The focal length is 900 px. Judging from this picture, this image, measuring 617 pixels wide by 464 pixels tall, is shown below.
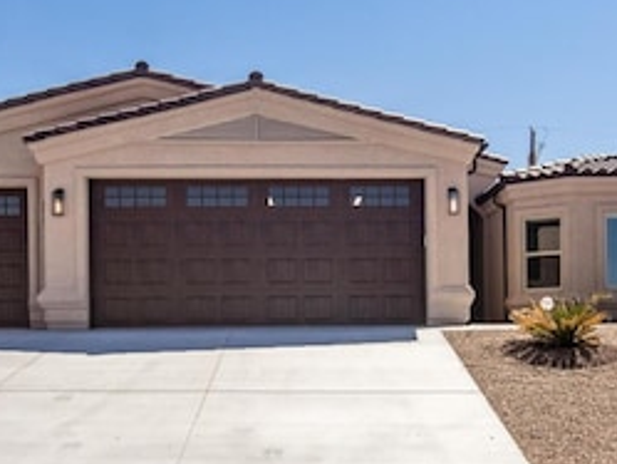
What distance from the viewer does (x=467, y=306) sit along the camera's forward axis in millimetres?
15380

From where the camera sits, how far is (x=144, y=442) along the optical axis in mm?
8548

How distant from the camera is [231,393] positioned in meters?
10.4

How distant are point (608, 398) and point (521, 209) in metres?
8.51

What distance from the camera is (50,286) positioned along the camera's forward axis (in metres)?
15.2

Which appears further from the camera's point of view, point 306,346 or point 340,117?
point 340,117

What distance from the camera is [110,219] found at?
15484 millimetres

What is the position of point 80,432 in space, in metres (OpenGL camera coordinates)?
(-2.23, -1.96, -8.86)

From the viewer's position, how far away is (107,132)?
15303 millimetres

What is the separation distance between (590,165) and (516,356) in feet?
23.5

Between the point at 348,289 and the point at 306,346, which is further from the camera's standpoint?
the point at 348,289

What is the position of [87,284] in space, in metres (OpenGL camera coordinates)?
(-3.74, -0.88, -15.32)

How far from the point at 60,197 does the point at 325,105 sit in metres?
4.76

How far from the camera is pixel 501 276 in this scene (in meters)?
19.0

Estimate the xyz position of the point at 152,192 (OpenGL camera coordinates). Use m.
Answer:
(-2.69, 0.69, -15.53)

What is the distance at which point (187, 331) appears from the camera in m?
14.7

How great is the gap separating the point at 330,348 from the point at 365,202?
11.5 ft

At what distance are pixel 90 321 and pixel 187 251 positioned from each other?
199cm

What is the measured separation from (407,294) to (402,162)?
7.41 ft

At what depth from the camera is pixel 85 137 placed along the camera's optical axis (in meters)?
15.3
